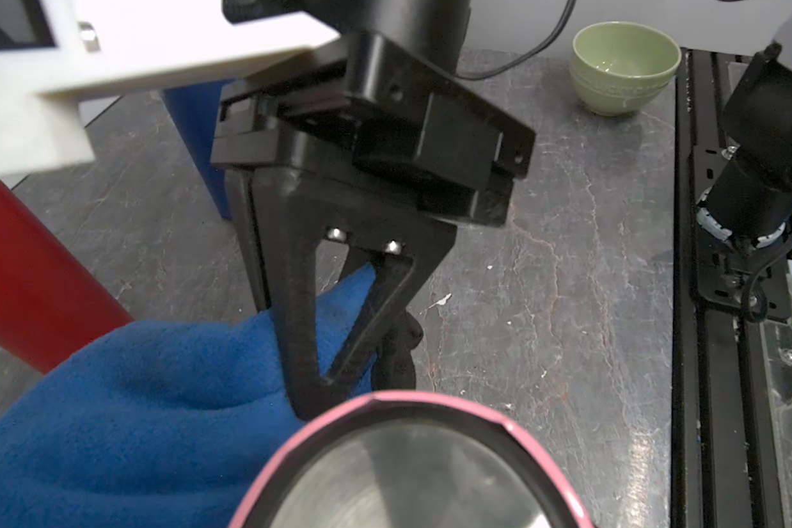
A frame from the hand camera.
To move the green bowl at (627, 59) toward the middle of the image, do I slide it left or right?
Answer:
left
Suppose the image is mirrored across its vertical midline. Is the blue cloth at (94, 494) then right or left of centre?
Answer:
right
If you pull the blue cloth at (94, 494) toward the centre of the photo, on which side of it are you, left or right?
Answer:
right
